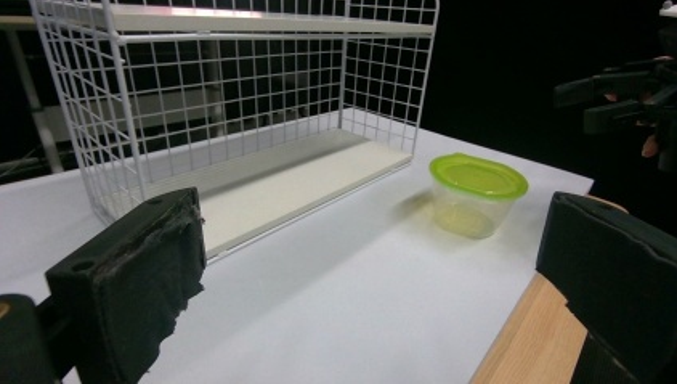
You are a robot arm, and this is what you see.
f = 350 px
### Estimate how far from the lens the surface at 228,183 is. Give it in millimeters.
Approximately 420 mm.

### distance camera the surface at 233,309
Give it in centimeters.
About 27.0 cm from the camera.

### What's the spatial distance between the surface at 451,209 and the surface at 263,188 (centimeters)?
The distance is about 21.6 cm.

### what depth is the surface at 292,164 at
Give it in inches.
Roughly 18.9 in.

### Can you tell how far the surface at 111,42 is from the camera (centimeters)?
19.9 cm.

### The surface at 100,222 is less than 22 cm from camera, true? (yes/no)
No.

